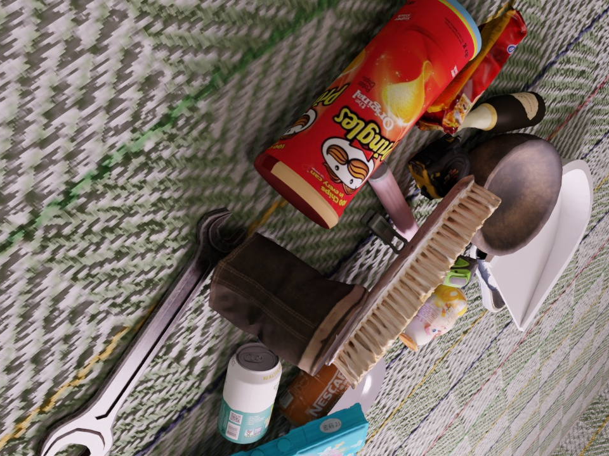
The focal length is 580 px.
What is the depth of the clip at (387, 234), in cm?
67.6
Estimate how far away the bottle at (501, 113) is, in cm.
70.0
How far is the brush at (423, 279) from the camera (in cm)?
65.1
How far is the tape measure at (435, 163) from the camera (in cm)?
68.3
